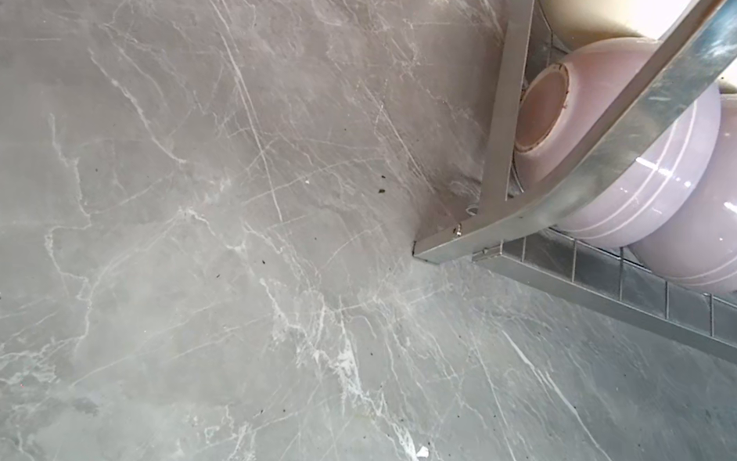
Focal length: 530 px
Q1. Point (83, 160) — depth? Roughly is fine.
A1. 29 cm

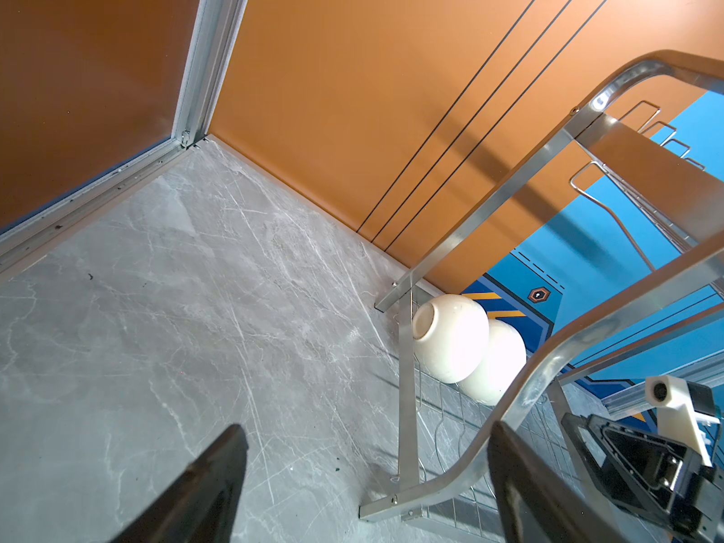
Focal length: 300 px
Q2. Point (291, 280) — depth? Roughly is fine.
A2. 43 cm

